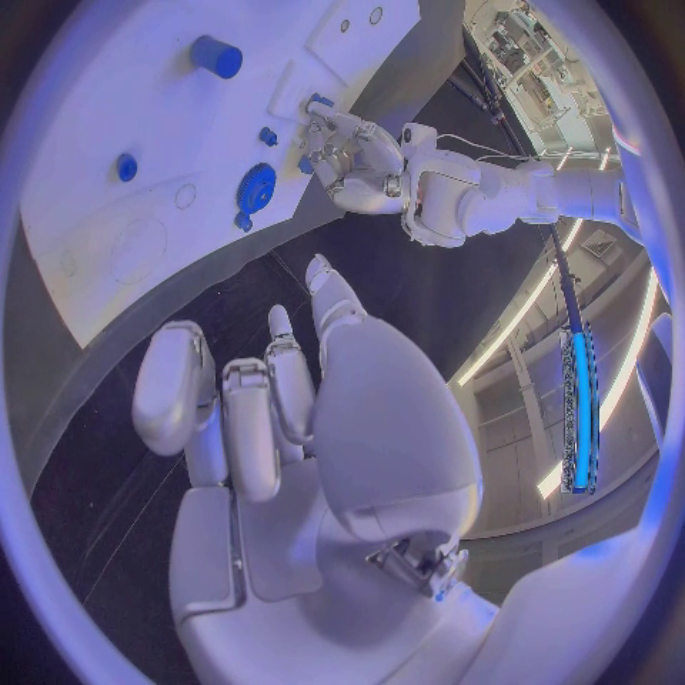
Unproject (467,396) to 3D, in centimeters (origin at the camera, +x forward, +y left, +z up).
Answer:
(204.8, -165.6, -53.5)

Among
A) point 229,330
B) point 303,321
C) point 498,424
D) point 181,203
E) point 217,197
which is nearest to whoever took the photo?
point 181,203

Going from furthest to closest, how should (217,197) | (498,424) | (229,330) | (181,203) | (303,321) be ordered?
1. (498,424)
2. (303,321)
3. (229,330)
4. (217,197)
5. (181,203)

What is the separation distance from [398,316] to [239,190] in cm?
101.0

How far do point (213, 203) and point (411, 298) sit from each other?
1.038 m

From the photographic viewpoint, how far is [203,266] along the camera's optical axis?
233mm

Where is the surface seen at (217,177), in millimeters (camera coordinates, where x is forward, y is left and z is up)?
(150, 124, 139)

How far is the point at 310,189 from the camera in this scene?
35.2 cm

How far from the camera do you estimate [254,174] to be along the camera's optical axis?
7.30 inches

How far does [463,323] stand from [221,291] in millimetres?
1309

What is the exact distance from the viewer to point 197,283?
24.6 cm

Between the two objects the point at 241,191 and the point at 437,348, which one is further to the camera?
the point at 437,348

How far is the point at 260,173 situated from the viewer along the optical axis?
0.190 m

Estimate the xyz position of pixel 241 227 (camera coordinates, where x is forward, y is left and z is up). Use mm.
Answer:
(233, 131, 130)

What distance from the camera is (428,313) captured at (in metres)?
1.046

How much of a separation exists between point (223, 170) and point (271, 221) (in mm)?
179

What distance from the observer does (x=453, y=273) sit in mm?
946

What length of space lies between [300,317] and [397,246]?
588 mm

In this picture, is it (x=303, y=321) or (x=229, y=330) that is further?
(x=303, y=321)

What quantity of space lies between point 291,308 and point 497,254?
1213 mm

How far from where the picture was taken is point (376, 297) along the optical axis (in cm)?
105.7

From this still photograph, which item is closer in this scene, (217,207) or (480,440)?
(217,207)

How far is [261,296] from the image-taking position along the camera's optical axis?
2.738 ft
